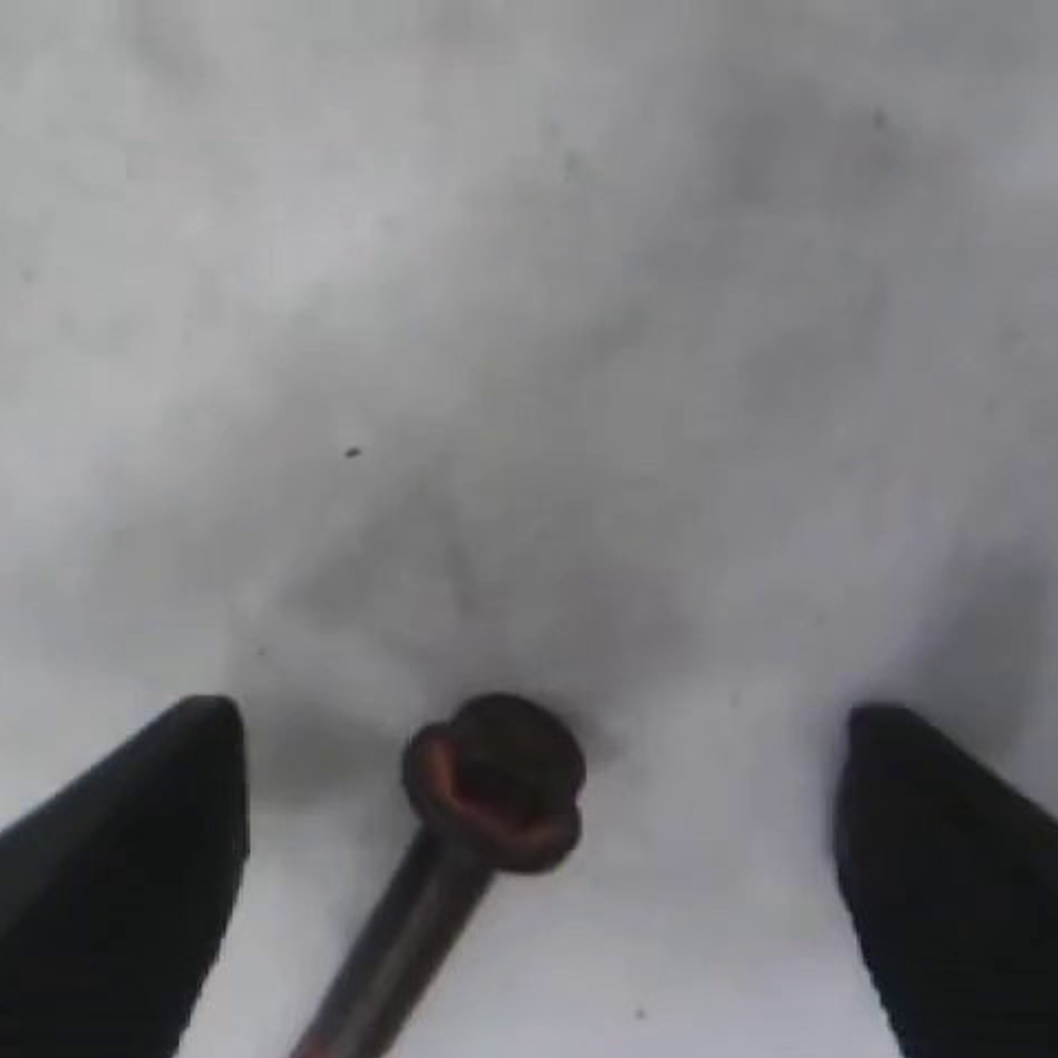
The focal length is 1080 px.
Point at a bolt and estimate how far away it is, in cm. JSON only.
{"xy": [494, 775], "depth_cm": 11.4}
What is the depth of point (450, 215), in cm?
11.0
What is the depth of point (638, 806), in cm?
12.3
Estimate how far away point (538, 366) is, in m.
0.113
